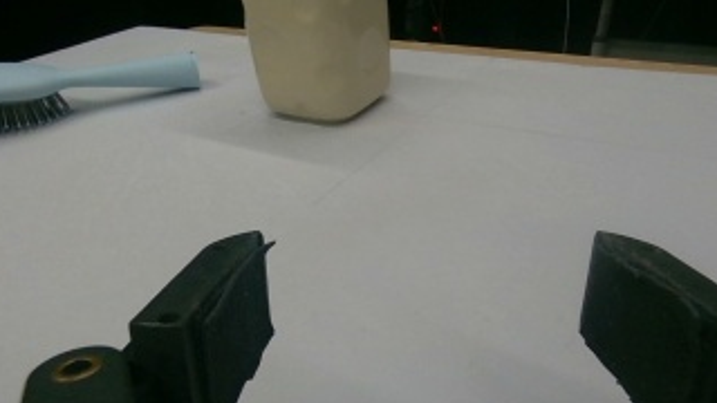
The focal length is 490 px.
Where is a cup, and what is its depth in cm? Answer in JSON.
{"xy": [319, 43], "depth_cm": 30.6}
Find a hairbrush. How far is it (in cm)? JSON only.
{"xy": [23, 88], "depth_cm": 36.7}
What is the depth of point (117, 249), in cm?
24.0
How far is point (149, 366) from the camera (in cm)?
6.7
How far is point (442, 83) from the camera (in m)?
0.40
